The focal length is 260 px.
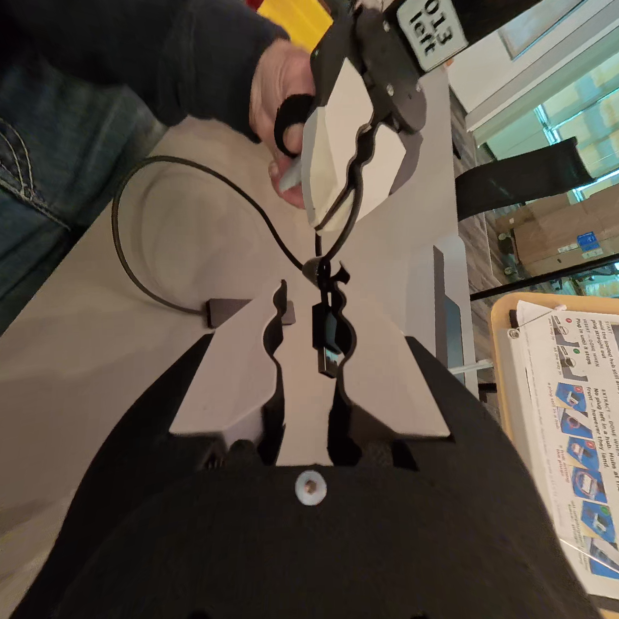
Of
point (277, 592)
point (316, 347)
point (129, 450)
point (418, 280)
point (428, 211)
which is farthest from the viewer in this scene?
point (428, 211)

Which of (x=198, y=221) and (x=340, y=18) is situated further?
(x=198, y=221)

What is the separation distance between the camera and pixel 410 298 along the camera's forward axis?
1.781ft

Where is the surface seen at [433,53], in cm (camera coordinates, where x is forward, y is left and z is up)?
(16.8, -8.0, 16.5)

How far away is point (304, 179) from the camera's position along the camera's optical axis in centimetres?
13.0

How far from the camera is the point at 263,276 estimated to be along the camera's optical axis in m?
0.336

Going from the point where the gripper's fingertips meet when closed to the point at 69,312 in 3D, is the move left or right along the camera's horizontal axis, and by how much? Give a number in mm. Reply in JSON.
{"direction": "left", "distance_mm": 197}

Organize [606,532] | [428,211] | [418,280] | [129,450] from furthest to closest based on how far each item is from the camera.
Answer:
[428,211]
[418,280]
[606,532]
[129,450]

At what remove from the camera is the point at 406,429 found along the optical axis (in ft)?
0.210

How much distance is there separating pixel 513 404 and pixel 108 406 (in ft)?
1.334

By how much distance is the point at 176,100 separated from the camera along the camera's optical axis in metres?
0.231

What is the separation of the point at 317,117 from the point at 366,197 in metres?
0.045

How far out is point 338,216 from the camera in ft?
0.436

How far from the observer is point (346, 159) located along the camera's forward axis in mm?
131

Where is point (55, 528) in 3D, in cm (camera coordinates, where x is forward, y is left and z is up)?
(17.9, 17.5, -15.1)

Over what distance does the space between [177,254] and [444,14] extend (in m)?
0.276

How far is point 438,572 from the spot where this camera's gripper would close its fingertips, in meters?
0.127

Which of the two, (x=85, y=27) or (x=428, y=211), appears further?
(x=428, y=211)

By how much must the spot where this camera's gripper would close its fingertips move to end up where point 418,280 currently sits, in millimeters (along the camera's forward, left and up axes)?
(431, -245, 50)

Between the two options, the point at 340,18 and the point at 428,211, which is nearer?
the point at 340,18

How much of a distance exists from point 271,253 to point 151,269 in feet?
0.482

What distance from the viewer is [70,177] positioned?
25.5 centimetres

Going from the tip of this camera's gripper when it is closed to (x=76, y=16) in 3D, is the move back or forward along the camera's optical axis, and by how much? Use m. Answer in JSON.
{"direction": "forward", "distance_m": 0.047}

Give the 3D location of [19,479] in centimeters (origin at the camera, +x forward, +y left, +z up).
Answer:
(17.5, 19.5, -11.5)

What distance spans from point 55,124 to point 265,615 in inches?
14.74

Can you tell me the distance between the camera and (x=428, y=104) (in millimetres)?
1016
